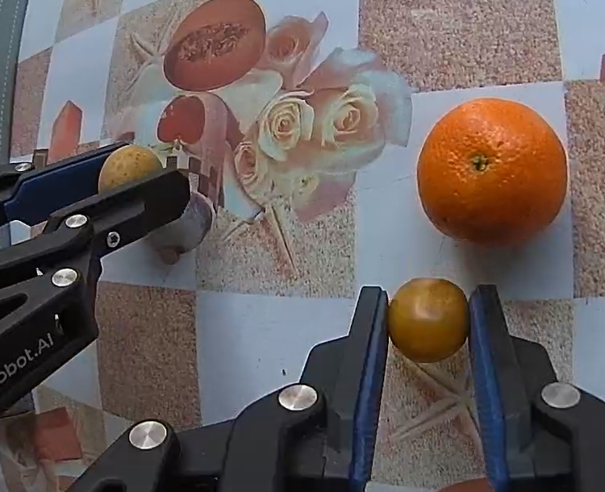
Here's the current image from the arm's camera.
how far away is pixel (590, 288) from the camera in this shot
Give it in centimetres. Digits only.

12.0

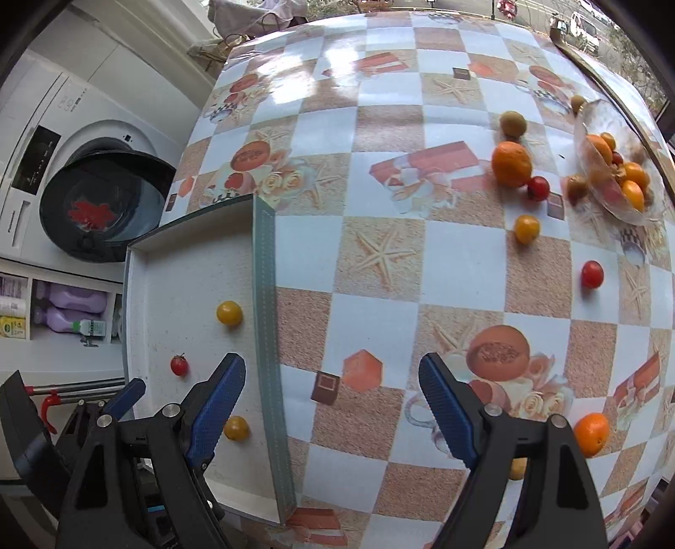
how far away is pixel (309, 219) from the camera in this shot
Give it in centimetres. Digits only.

21.7

